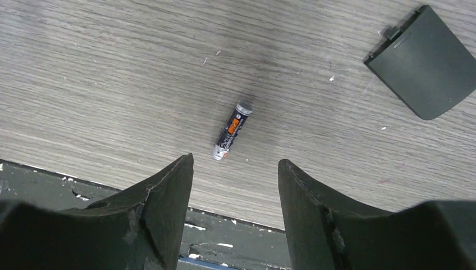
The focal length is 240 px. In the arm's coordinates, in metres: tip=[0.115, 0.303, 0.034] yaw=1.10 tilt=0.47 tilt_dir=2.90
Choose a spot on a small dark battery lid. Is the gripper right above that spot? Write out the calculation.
Small dark battery lid: pixel (424, 66)
Where the gripper would land: (238, 146)
Gap right in the picture ≈ 0.103 m
Gap up in the picture ≈ 0.058 m
Picture right, in the arm's axes = (cos(yaw), sin(yaw)) = (cos(1.10), sin(1.10)) = (0.454, 0.891)
Picture up, in the arm's axes = (-sin(yaw), cos(yaw)) = (-0.891, 0.454)
Move = gap right × picture right + gap up × picture up = 0.103 × (0.454, 0.891) + 0.058 × (-0.891, 0.454) = (-0.005, 0.118) m
New position = tip + move = (0.115, 0.303) + (-0.005, 0.118) = (0.110, 0.421) m
Length of the move = √((-0.005)² + 0.118²) = 0.118 m
Lined up (within 0.02 m)? 0.118 ≥ 0.02, so no
